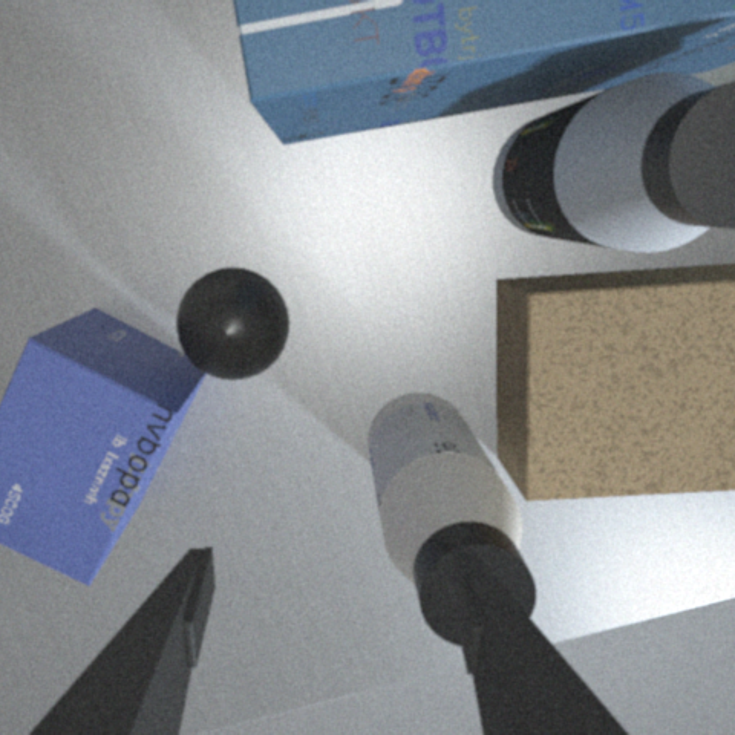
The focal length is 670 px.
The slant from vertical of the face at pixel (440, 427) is 0 deg.
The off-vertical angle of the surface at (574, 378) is 90 deg.
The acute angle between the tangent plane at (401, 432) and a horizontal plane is 90 deg.
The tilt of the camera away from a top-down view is 14 deg.
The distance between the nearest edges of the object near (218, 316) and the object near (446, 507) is 2 inches.
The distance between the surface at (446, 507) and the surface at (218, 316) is 4 inches.
